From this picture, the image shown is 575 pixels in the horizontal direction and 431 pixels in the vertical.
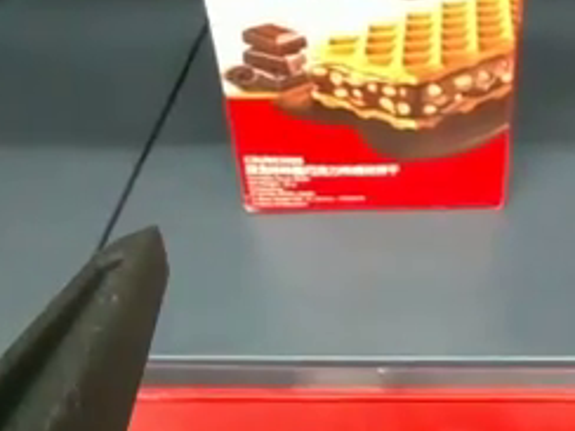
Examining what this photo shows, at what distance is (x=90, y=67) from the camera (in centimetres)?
40.7

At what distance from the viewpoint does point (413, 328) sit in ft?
0.79

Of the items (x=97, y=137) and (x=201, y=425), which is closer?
(x=201, y=425)

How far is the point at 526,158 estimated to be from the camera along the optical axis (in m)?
0.31

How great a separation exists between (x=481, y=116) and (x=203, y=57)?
0.584 ft

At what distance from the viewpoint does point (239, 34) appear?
0.27m

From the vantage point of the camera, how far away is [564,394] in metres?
0.22

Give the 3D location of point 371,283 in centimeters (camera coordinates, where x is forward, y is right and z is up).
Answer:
(26.1, 2.9, -2.3)

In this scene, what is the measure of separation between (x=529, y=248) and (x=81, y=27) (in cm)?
28.8

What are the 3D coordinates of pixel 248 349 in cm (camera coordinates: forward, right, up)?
(24.5, -1.1, -4.3)

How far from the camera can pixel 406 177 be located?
284 mm

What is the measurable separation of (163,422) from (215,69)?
0.20 meters

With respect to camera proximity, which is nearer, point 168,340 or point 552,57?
point 168,340

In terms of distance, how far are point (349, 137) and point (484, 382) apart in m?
0.10

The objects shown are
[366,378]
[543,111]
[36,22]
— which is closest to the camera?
[366,378]

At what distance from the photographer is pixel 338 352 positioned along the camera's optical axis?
0.782 ft

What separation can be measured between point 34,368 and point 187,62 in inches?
12.59

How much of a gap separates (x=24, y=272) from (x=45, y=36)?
19.3cm

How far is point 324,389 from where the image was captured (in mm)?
234

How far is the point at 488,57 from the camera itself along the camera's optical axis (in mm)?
255

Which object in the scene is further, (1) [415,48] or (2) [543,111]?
(2) [543,111]

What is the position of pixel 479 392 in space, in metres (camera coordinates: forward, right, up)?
(0.224, 0.058, -0.054)

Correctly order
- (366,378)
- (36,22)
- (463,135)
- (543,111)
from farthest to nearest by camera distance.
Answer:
(36,22) → (543,111) → (463,135) → (366,378)
